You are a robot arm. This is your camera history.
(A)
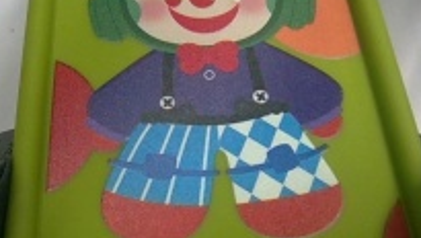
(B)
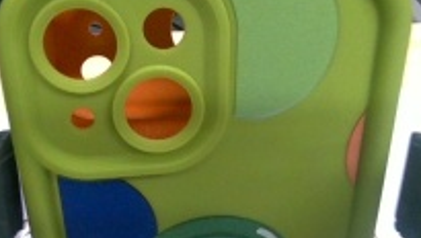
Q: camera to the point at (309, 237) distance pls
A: 8.8 centimeters.
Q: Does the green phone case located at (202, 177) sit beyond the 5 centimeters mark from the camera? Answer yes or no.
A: Yes.
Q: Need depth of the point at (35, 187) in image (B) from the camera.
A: 7.5 centimeters.
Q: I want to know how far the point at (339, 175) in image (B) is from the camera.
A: 8.4 centimeters.
